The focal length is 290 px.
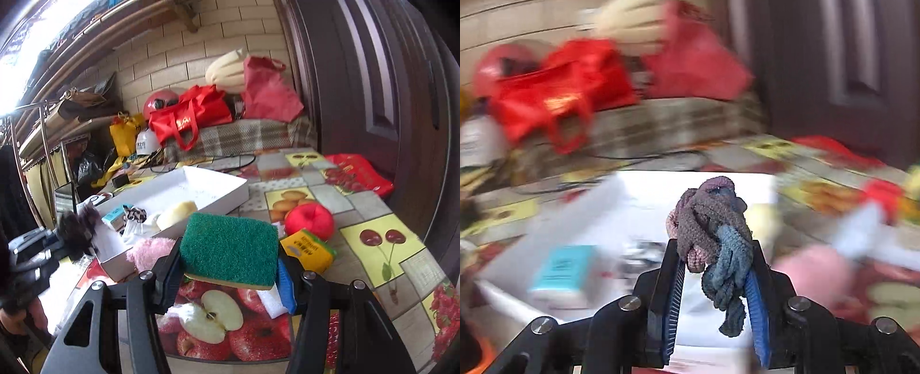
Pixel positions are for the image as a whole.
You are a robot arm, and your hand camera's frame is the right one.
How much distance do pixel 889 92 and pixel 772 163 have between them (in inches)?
17.21

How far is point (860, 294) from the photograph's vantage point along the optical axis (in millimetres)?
211

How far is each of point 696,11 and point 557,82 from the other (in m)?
0.581

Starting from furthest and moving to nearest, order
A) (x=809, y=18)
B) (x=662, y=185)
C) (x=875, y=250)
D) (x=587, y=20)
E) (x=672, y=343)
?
(x=587, y=20) > (x=809, y=18) > (x=662, y=185) > (x=875, y=250) > (x=672, y=343)

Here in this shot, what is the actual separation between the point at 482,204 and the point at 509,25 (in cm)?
73.2

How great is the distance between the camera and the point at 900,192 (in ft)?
0.958

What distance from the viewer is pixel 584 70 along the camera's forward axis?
0.677 m

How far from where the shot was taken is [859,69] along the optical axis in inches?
27.82

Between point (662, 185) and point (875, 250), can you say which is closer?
point (875, 250)

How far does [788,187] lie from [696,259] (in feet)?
1.275

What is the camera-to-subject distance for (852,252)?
242 millimetres

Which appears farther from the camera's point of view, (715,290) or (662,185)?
(662,185)

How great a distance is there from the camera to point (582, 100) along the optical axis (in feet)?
2.185

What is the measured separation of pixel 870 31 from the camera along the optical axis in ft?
2.046

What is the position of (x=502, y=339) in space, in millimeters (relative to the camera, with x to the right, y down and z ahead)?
(-166, 133, 191)

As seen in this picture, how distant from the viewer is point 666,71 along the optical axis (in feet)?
2.586

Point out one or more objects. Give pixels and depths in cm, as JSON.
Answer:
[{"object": "knotted mauve-and-blue scrunchie", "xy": [711, 235], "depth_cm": 9.8}]

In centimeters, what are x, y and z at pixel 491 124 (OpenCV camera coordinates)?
(-59.2, -18.0, 70.4)
